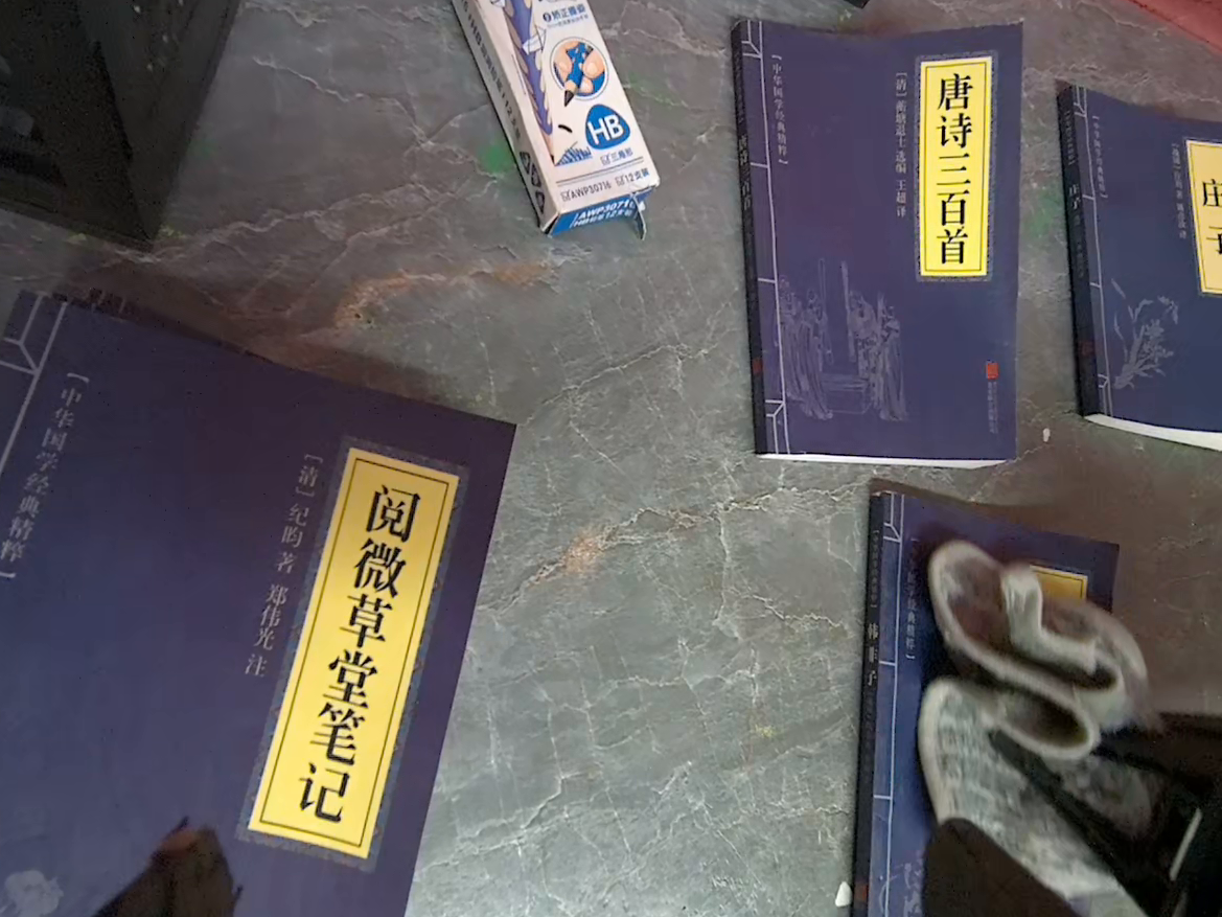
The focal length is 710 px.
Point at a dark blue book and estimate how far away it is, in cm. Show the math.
Pixel: (1182, 345)
Edges: (1169, 115), (1191, 443)
Apparent size = √((1191 - 1169)² + (443 - 115)²) = 329 px
Physical size ≈ 19.0 cm
Depth = focal length × physical size / apparent size = 710 × 19.0 / 329 = 41.0 cm
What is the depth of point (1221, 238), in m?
0.418
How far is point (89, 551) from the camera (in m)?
0.171
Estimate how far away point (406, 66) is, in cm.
25.7
